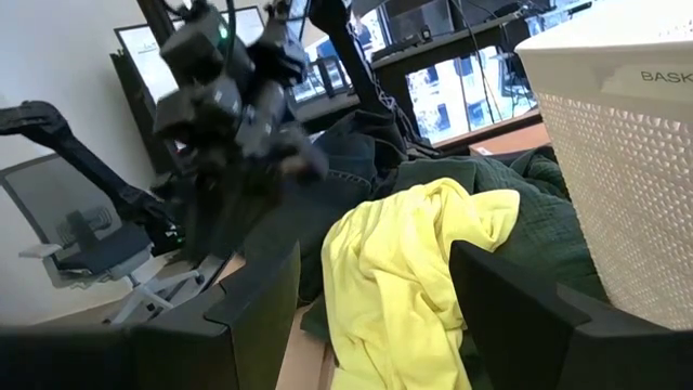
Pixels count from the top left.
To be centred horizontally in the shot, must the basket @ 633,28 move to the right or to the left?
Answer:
Left
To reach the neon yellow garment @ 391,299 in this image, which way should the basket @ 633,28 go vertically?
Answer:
Down
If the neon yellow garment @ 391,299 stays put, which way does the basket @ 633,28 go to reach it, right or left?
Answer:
Left
